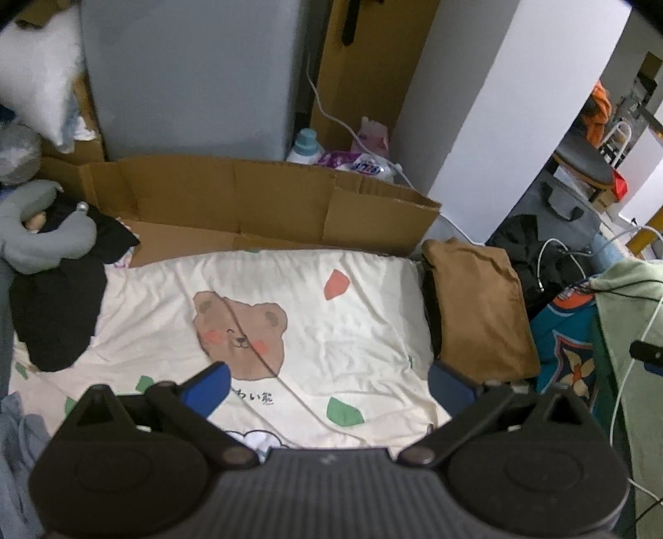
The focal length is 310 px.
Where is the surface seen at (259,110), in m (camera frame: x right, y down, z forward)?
(-0.137, -0.328, 0.499)

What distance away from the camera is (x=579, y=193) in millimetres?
724

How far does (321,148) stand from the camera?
2.082ft

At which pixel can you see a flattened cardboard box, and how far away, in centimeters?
[256,203], 62.2 centimeters

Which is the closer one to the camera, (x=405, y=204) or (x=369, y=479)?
(x=369, y=479)

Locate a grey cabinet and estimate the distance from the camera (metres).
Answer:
[186, 71], 0.397 metres

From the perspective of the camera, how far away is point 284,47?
404 mm

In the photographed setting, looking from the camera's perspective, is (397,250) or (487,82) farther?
(397,250)

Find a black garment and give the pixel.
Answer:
(57,315)

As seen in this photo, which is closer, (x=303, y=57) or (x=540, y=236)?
(x=303, y=57)

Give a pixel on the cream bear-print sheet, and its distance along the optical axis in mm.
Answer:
[332,332], 584 mm

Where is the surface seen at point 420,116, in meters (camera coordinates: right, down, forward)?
(0.206, -0.387, 0.607)

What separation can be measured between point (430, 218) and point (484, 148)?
181 mm

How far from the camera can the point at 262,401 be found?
1.568 feet

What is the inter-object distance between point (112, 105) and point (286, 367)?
640mm

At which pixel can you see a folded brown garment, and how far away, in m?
(481, 311), 0.568 m

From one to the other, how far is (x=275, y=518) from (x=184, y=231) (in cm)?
74.1

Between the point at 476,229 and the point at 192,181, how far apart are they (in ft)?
2.146

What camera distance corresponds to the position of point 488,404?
0.237 feet

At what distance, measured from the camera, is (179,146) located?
539mm

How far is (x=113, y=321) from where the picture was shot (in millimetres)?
481

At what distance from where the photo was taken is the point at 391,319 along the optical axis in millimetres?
613
